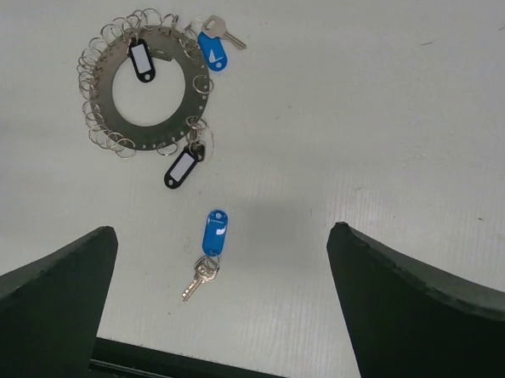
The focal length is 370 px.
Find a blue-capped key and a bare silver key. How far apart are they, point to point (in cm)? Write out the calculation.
Blue-capped key: at (217, 221), depth ≈ 38.6 cm
Bare silver key: at (214, 25), depth ≈ 39.4 cm
Offset across the image ≈ 21.0 cm
Depth offset = 39.4 − 38.6 = 0.8 cm
Distance = √(offset across the image² + depth offset²) = √(21.0² + 0.8²) = 21.0 cm
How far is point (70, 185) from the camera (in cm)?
42.3
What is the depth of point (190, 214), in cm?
39.5
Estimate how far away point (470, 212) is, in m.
0.342
